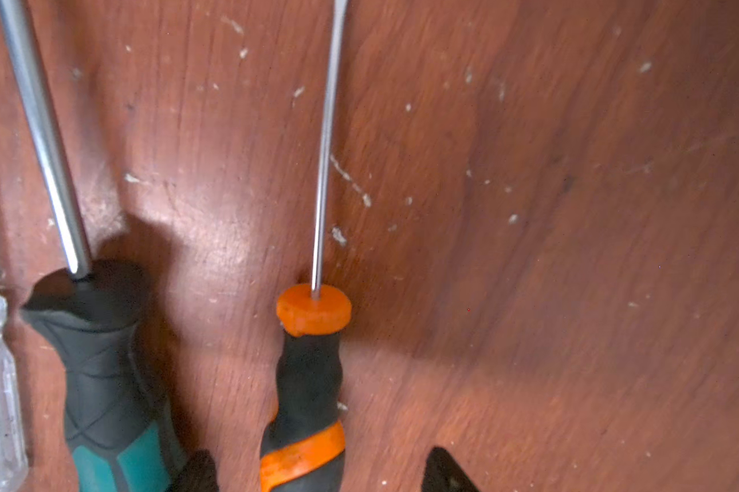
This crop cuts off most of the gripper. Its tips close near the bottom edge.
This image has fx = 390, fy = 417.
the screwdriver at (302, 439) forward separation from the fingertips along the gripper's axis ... 1 centimetre
